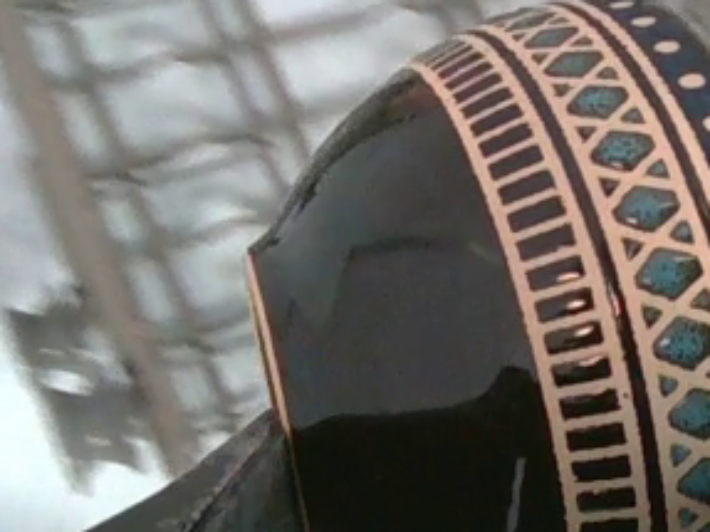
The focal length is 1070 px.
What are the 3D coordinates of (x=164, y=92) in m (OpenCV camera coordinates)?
(-0.060, -0.057, 0.378)

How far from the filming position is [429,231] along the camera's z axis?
4.83 inches

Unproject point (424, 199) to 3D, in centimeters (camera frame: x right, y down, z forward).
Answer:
(0.8, -0.8, 12.4)

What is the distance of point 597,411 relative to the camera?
11.2 centimetres

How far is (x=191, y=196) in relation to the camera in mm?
374

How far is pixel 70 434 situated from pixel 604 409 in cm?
26.7

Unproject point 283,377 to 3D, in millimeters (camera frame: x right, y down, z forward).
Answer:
(-8, 14, 138)

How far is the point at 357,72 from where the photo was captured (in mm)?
399

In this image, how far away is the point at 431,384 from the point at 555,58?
0.041 m

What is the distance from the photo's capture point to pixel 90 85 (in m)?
0.371

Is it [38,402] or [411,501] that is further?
[38,402]

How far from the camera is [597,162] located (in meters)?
0.116

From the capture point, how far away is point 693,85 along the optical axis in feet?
0.396

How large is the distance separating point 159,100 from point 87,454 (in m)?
0.117

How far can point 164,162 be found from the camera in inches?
14.71

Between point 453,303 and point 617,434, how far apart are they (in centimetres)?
2.3

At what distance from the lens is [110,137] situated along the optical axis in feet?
1.213

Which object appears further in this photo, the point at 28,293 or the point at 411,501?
the point at 28,293

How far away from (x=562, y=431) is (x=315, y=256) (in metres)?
0.040
